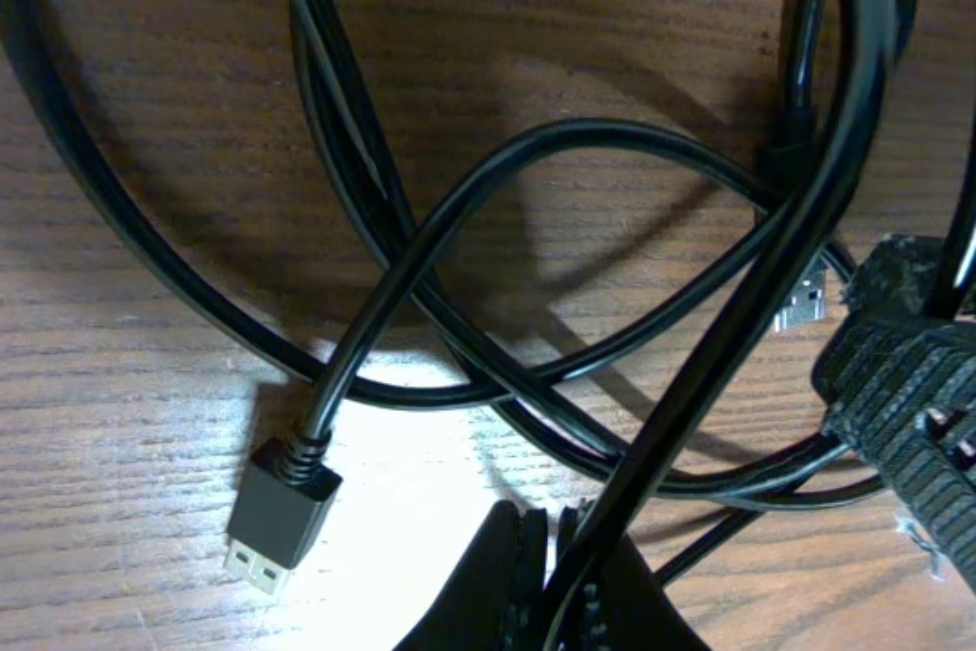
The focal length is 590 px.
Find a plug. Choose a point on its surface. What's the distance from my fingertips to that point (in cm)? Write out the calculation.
Where the fingertips would meet: pixel (547, 534), depth ≈ 9.5 cm
Plug: pixel (279, 509), depth ≈ 10.5 cm
Forward = object depth - fingertip depth = 10.5 - 9.5 = 1.0 cm
Right of the fingertips ≈ -4.9 cm
Down from the fingertips ≈ -0.1 cm
Straight-line distance = sqrt(forward^2 + right^2 + down^2) = sqrt(1.0^2 + (-4.9)^2 + (-0.1)^2) = 5.0 cm
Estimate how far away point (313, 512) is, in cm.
10.5
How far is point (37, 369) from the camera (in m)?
0.091
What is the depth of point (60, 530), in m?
0.103
